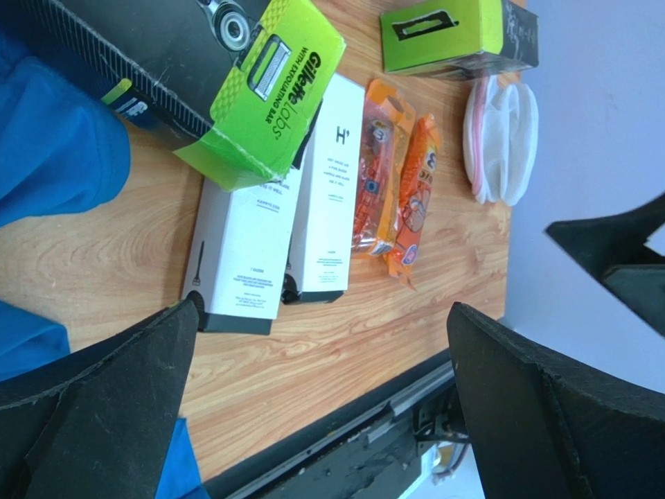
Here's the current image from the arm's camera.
Operator: In a selfie-style mirrored version of this photo, is the blue cloth at column 1, row 150 on the right side?
Robot: yes
Operator: Would cropping away the right half of the photo leave the part of the blue cloth at column 1, row 150 in it?
Robot: yes
